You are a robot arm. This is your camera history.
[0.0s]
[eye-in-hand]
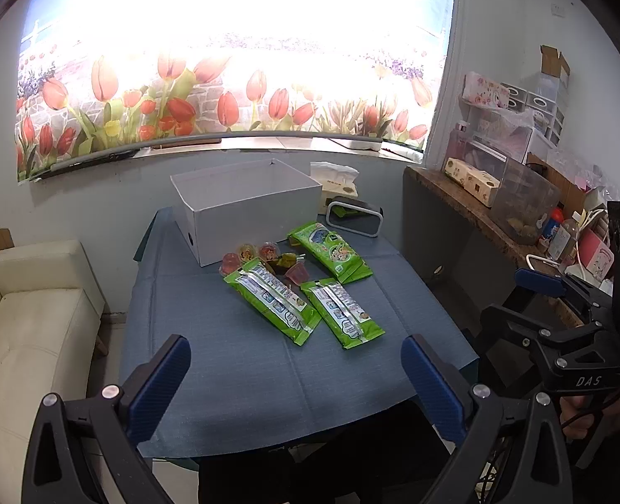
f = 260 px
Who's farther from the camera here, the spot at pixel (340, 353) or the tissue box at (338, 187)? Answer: the tissue box at (338, 187)
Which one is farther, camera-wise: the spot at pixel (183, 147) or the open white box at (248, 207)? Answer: the spot at pixel (183, 147)
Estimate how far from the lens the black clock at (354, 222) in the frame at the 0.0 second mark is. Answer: 61.7 cm
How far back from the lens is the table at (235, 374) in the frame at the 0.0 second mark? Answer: 29.9 cm
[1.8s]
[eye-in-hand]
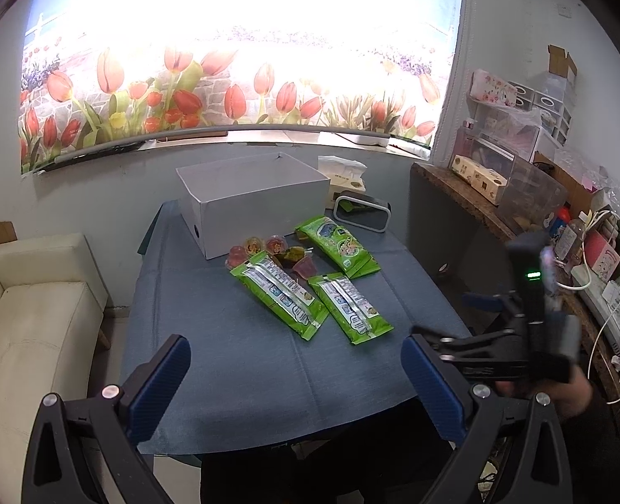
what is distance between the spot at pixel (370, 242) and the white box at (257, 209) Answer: 27.2 cm
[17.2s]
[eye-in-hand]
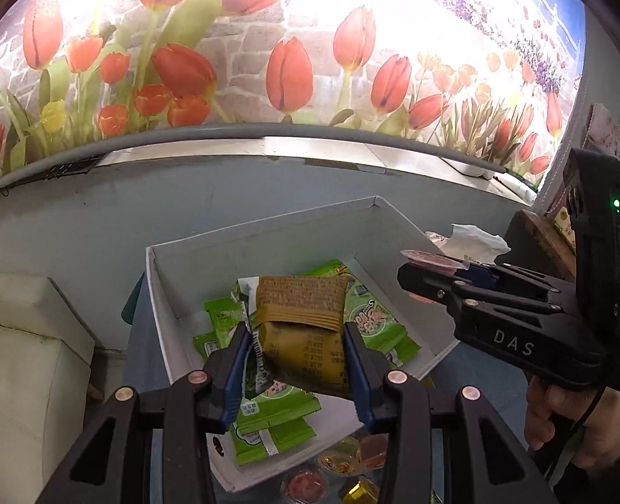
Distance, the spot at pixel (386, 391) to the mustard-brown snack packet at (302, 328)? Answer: 4.2 cm
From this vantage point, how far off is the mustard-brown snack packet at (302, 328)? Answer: 10.1 cm
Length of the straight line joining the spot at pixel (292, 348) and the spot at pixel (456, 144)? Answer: 47.4 cm
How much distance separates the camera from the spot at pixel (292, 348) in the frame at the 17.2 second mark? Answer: 9.6 cm
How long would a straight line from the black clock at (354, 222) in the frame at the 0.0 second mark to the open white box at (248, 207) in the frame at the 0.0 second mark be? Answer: 27.8 cm
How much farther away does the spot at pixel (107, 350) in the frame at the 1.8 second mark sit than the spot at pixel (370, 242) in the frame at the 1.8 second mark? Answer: 17.9 cm
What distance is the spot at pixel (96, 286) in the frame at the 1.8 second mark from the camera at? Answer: 72.1 cm
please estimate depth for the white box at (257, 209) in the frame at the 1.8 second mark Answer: 45.6 cm
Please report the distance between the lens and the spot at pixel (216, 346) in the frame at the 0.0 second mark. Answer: 32.7 cm
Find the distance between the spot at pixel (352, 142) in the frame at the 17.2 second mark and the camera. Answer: 45.5 cm
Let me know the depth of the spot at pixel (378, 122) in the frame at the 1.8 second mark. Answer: 77.5 cm
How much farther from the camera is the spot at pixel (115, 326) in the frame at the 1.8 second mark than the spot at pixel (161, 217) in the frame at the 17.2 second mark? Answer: 48.7 cm
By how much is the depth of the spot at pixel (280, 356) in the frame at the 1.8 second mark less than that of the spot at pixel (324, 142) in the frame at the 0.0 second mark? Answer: 56.8 cm
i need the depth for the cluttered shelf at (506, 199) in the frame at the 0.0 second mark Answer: 55.0 cm
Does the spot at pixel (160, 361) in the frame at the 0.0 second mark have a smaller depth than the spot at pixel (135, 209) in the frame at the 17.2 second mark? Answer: yes
